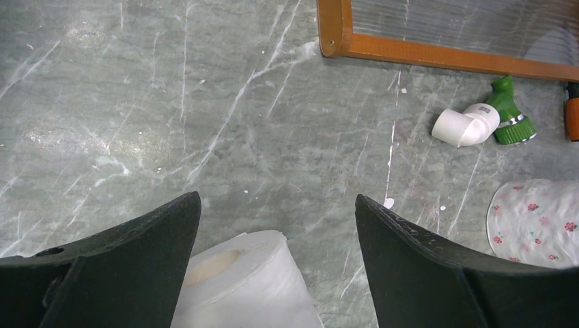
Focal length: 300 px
1. Is the plain white roll at [239, 287] less than 0.076 m from the gripper's fingertips? Return a boolean.
true
